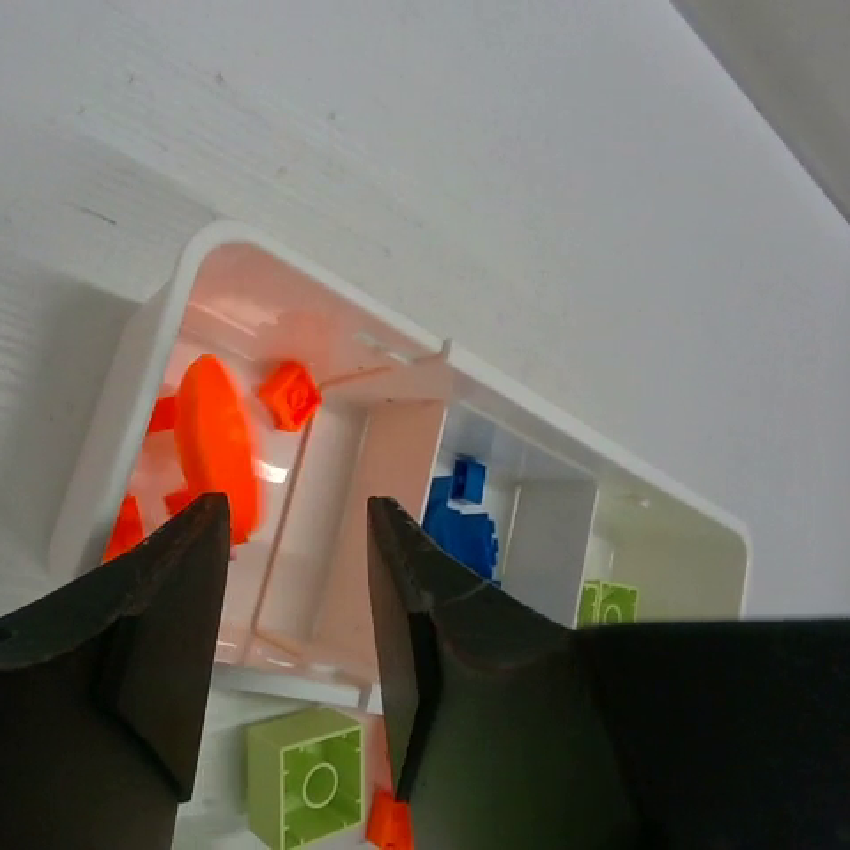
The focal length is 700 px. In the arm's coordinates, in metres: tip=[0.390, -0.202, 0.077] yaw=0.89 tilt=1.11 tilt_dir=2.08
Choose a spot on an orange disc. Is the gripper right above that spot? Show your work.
Orange disc: pixel (215, 443)
Going straight down, the gripper lands at: (172, 508)
Offset right in the image ≈ 0.000 m
Offset up in the image ≈ 0.018 m
Image right, in the arm's axes = (cos(yaw), sin(yaw)) = (cos(0.89), sin(0.89)) = (0.629, 0.777)
Image up, in the arm's axes = (-sin(yaw), cos(yaw)) = (-0.777, 0.629)
Move = offset right × image right + offset up × image up = 0.000 × (0.629, 0.777) + 0.018 × (-0.777, 0.629) = (-0.014, 0.011) m
Target = tip + move = (0.390, -0.202) + (-0.014, 0.011) = (0.376, -0.191) m
Distance to move = √((-0.014)² + 0.011²) = 0.018 m
Lined up (within 0.02 m)? 0.018 < 0.02, so yes
